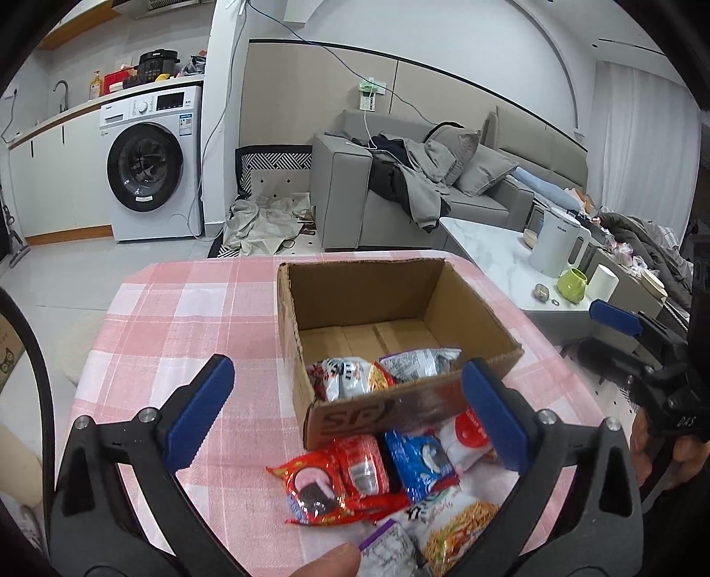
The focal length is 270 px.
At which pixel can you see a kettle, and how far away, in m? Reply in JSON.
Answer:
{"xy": [555, 242], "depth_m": 0.838}

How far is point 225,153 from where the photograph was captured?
4.580 ft

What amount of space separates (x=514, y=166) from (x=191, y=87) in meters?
2.295

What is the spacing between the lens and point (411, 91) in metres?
1.927

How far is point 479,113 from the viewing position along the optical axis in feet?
6.967

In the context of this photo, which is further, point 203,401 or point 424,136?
point 424,136

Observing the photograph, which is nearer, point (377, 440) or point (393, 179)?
point (377, 440)

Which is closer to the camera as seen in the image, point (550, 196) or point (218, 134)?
point (218, 134)

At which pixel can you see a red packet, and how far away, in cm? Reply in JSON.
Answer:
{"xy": [320, 484], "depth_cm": 17.9}

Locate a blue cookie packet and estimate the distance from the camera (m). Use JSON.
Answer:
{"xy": [422, 462], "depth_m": 0.189}

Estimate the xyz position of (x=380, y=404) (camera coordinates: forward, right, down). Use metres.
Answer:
(0.184, 0.025, 0.092)

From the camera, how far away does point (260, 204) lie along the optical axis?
2.013 m

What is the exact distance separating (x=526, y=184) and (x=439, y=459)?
2720 millimetres

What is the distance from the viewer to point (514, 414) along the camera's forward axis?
0.065 metres

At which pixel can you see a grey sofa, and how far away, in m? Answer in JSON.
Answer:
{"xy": [355, 195], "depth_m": 1.362}

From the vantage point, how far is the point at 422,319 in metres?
0.386

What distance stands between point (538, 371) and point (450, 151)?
177.1 centimetres

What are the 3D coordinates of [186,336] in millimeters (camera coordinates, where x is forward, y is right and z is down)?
(317, -215, 77)

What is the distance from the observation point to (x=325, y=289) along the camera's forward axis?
314 mm

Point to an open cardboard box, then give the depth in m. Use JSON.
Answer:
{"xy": [471, 311], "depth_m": 0.295}

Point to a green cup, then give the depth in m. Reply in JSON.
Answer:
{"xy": [573, 284], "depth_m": 0.728}

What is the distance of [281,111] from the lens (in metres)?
1.812

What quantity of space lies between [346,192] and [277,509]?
4.381ft
